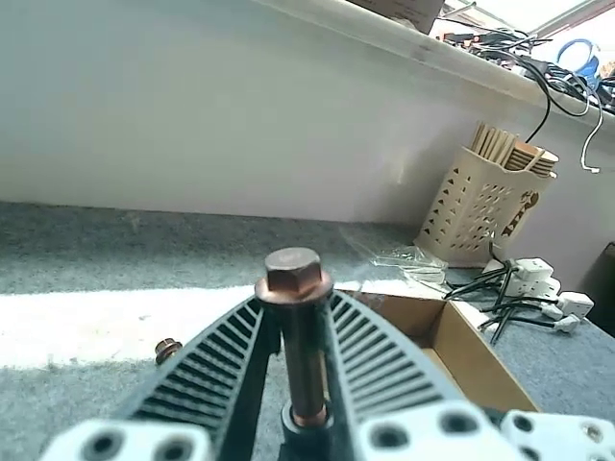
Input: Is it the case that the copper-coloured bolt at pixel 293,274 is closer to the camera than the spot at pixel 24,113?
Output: yes
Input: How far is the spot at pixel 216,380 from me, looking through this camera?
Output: The camera is 9.2 centimetres from the spot at pixel 216,380.
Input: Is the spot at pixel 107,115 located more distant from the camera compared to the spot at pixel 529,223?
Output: no
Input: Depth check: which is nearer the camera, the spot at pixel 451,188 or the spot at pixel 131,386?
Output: The spot at pixel 131,386 sits closer.
